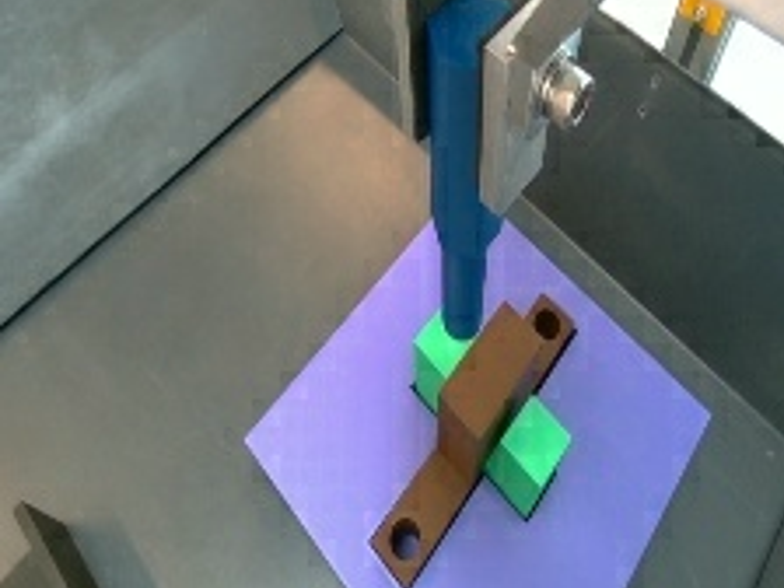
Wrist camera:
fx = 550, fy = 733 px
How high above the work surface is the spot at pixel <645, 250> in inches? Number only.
1.5

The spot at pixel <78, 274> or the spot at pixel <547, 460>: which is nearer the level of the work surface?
spot at pixel <78, 274>

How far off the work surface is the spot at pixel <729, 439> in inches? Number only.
0.0

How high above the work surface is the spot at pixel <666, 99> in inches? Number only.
5.1

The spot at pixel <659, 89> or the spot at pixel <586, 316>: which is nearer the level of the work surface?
spot at pixel <586, 316>

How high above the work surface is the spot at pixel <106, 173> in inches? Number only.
1.1

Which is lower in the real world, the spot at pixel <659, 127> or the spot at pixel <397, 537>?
spot at pixel <397, 537>

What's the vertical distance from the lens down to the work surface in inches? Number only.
16.5

